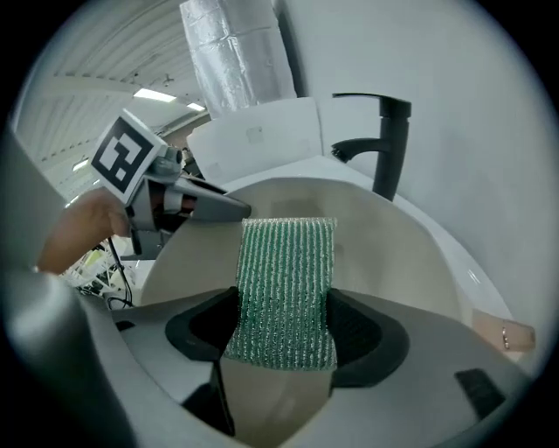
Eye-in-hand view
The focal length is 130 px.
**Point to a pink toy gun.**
I don't see the pink toy gun anywhere in the frame.

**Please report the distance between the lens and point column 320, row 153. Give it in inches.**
19.9 inches

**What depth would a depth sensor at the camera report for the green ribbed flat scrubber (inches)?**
3.5 inches

